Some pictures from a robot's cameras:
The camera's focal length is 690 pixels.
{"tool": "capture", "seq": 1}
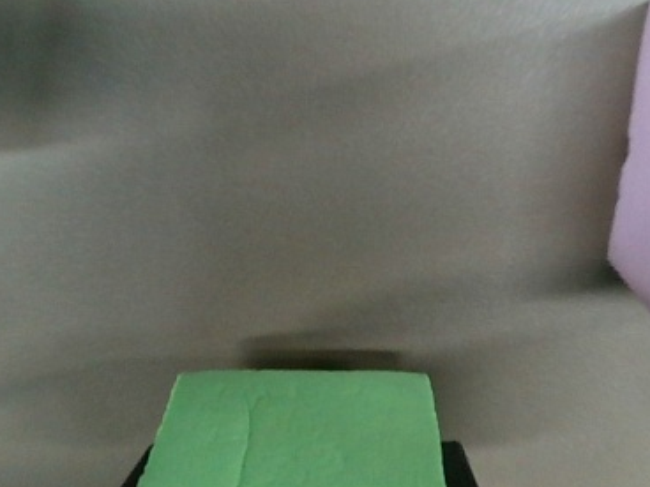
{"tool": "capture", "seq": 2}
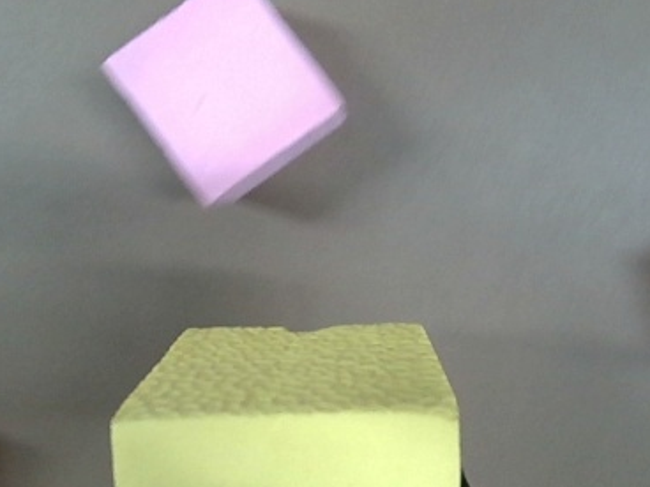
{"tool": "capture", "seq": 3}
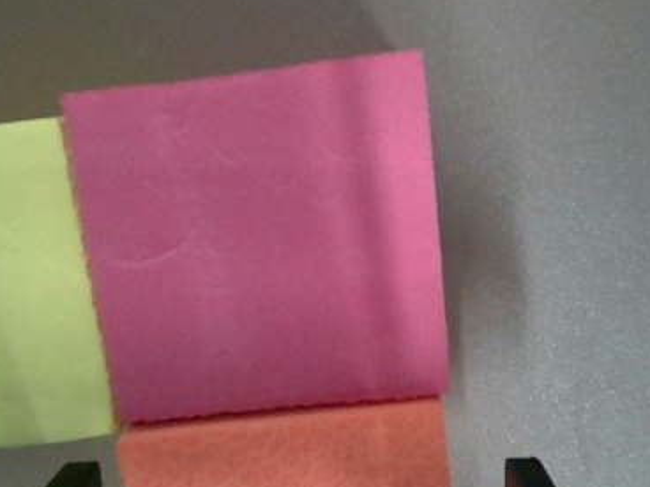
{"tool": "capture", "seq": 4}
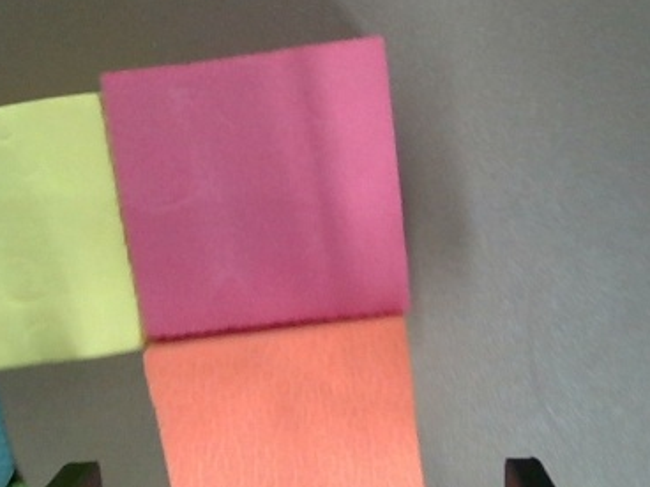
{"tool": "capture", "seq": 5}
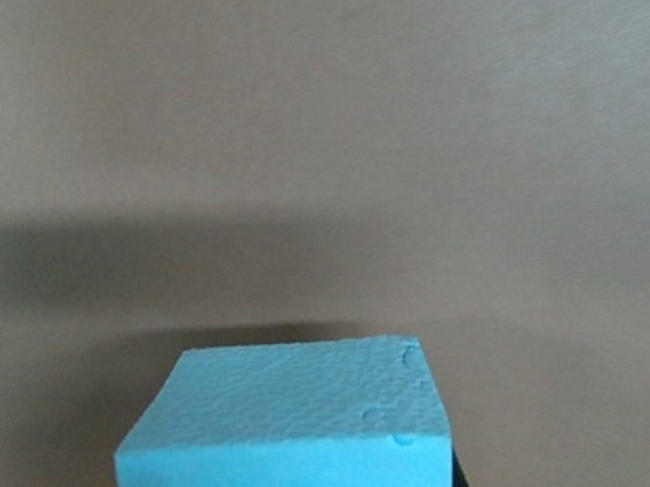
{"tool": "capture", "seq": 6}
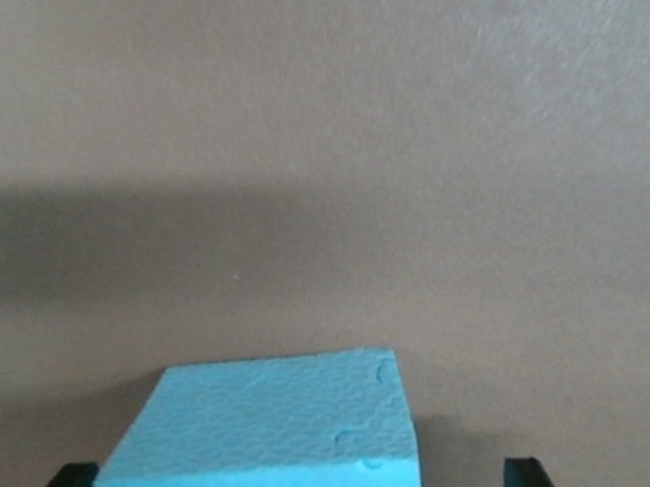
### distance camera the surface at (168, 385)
168 millimetres

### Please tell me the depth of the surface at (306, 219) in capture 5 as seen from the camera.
220 millimetres

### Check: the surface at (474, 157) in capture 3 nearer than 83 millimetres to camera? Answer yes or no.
no

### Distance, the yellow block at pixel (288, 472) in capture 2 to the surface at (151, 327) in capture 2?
208 millimetres

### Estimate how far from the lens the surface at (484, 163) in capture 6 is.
169 millimetres

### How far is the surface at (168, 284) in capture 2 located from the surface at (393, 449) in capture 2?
210 millimetres

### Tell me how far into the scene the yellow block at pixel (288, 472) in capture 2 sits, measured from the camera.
113 millimetres

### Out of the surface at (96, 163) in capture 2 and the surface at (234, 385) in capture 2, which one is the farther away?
the surface at (96, 163) in capture 2

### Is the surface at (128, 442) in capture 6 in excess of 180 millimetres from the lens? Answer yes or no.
no

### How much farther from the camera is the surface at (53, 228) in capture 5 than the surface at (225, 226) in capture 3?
112 millimetres

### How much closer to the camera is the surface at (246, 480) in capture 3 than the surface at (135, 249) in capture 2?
182 millimetres

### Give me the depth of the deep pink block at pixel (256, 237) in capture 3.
115 millimetres

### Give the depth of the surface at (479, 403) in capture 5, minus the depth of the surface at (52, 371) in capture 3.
100 millimetres

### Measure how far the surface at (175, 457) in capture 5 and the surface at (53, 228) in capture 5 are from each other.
132 millimetres

